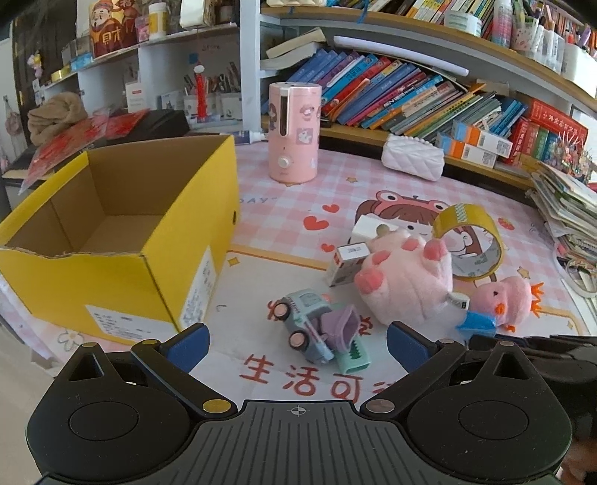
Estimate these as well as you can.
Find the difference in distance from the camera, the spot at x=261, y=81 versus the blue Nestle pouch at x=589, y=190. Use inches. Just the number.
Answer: Not in this picture
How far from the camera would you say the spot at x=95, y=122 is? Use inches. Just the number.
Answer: 25.2
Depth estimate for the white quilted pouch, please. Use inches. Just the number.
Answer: 18.6
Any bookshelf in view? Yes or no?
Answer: Yes
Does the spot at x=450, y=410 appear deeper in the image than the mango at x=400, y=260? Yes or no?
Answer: No mango in this image
